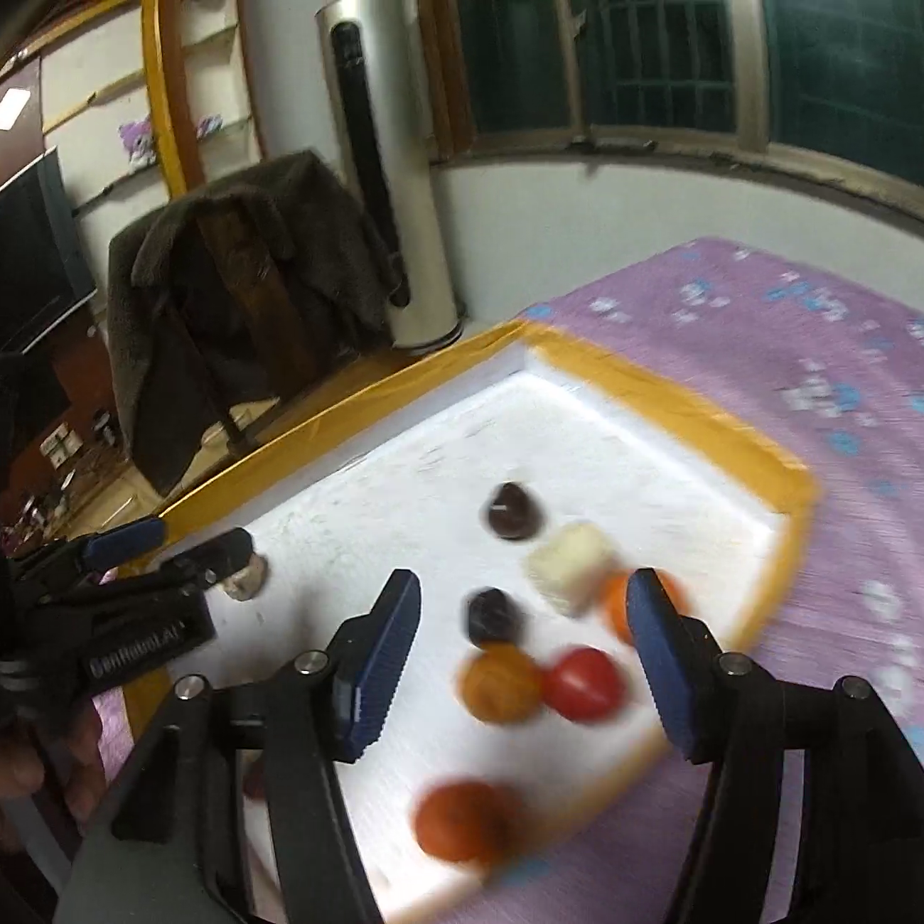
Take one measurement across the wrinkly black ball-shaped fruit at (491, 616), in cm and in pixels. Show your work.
Physical size ~ 2.2 cm
Edge pixels: (466, 618), (521, 614)
Size in the image = sqrt((521 - 466)**2 + (618 - 614)**2) = 55 px
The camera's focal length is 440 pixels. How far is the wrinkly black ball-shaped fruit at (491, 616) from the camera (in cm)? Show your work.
Depth = focal length * physical size / size in the image = 440 * 2.2 / 55 = 17.6 cm
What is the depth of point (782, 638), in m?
0.155
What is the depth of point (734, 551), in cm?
18.9
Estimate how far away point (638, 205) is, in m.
1.137
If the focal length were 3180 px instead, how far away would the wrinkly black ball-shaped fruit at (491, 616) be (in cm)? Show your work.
Depth = focal length * physical size / size in the image = 3180 * 2.2 / 55 = 127.2 cm
